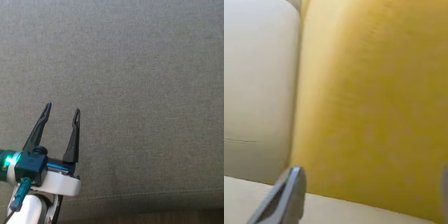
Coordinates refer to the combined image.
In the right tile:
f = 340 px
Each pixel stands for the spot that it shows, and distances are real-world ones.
Report the point-to-point distance between the spot at (241, 41) and the spot at (410, 145).
approximately 50.1 cm
Report the point-to-point distance between the spot at (260, 80) and the yellow backrest seen at (410, 71).
approximately 34.3 cm
Report the point-to-point distance between the spot at (272, 139) and the spot at (339, 70).
approximately 17.1 cm
